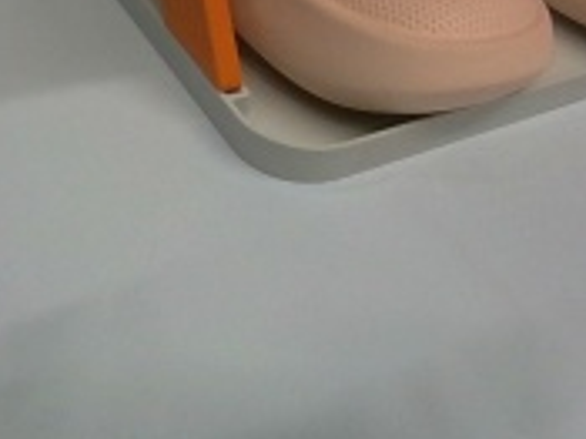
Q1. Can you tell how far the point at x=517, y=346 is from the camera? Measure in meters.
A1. 0.167 metres.

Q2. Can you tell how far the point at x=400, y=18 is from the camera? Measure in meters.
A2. 0.188 metres.

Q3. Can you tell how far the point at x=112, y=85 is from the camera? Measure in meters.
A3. 0.211 metres.

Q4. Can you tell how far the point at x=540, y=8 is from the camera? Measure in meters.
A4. 0.209 metres.

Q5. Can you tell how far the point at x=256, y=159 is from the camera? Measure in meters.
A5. 0.193 metres.

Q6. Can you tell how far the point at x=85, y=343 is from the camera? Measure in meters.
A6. 0.151 metres.

